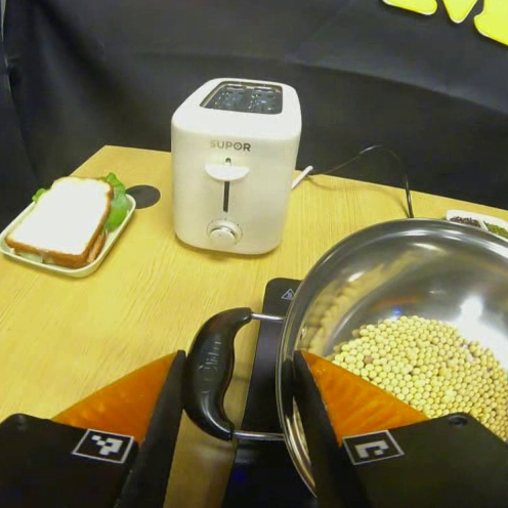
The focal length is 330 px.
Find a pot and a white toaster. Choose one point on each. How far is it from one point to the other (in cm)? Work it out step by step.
Pot: at (431, 268), depth ≈ 21.9 cm
White toaster: at (236, 123), depth ≈ 24.6 cm
Difference across the image ≈ 19.6 cm
Depth difference = 24.6 - 21.9 = 2.7 cm
Total distance = √(difference across the image² + depth difference²) = √(19.6² + 2.7²) = 19.8 cm
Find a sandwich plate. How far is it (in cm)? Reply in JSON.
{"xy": [113, 236], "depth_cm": 31.0}
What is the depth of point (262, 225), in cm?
30.0
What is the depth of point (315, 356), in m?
0.136
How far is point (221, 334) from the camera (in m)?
0.147
